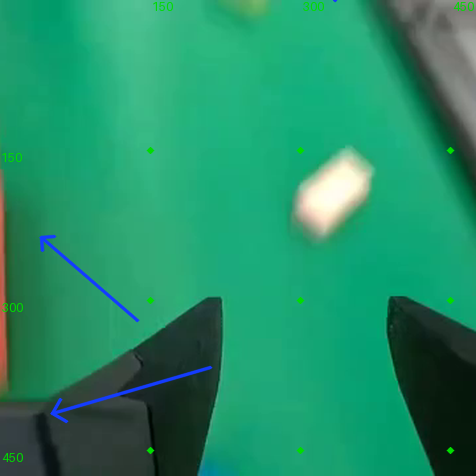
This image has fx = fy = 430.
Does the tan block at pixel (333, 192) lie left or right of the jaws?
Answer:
Right
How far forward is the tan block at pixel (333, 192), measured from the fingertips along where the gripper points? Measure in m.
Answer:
0.211 metres
